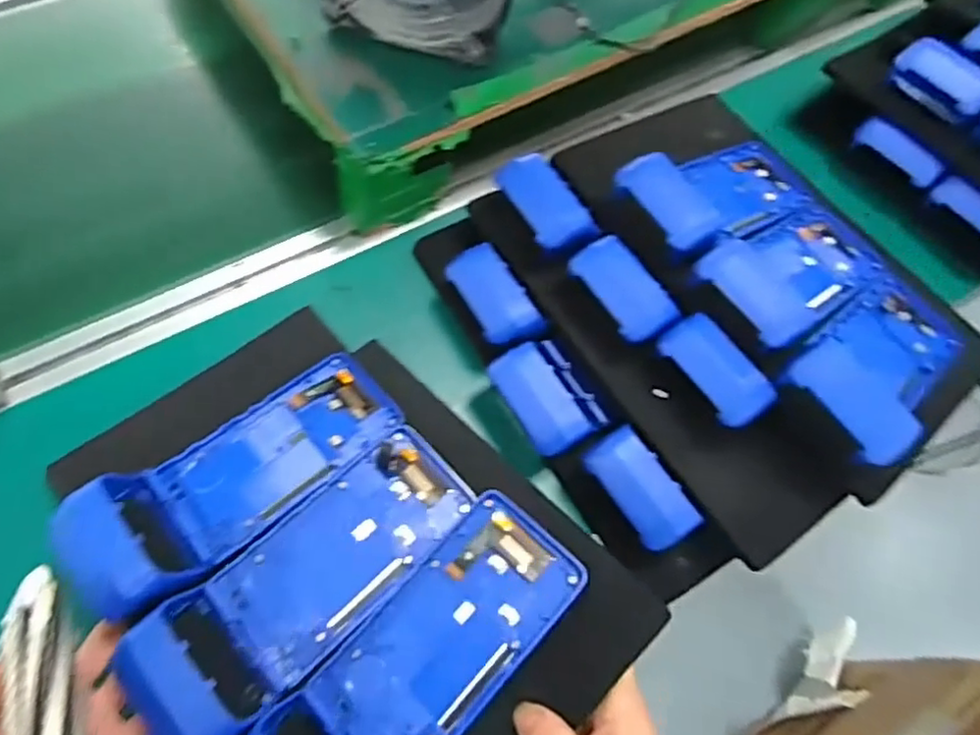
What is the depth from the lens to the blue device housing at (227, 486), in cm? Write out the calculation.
Edges: (63, 580), (378, 389)
True size across the line of sight ≈ 24.9 cm
Size in the image = √((378 - 63)² + (580 - 389)²) = 368 px
Focal length ≈ 640 px
Depth = focal length × true size / size in the image = 640 × 24.9 / 368 = 43.3 cm
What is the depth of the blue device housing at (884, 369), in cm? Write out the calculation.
Edges: (837, 424), (945, 322)
True size across the line of sight ≈ 11.0 cm
Size in the image = √((945 - 837)² + (424 - 322)²) = 149 px
Depth = focal length × true size / size in the image = 640 × 11.0 / 149 = 47.2 cm
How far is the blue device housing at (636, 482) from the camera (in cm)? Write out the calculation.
Edges: (603, 438), (682, 542)
True size across the line of sight ≈ 9.1 cm
Size in the image = √((682 - 603)² + (542 - 438)²) = 131 px
Depth = focal length × true size / size in the image = 640 × 9.1 / 131 = 44.5 cm
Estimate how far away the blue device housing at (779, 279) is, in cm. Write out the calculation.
Edges: (733, 310), (847, 225)
True size across the line of sight ≈ 11.4 cm
Size in the image = √((847 - 733)² + (310 - 225)²) = 142 px
Depth = focal length × true size / size in the image = 640 × 11.4 / 142 = 51.4 cm
